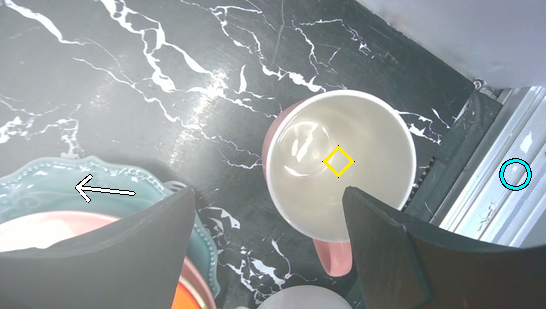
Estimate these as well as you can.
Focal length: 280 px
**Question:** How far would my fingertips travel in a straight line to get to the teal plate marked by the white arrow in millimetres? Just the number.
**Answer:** 165

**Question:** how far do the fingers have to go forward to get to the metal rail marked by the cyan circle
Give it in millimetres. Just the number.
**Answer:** 79

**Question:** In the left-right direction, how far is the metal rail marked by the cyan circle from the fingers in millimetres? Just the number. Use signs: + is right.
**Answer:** +243

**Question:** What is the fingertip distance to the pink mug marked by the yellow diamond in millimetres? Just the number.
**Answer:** 99

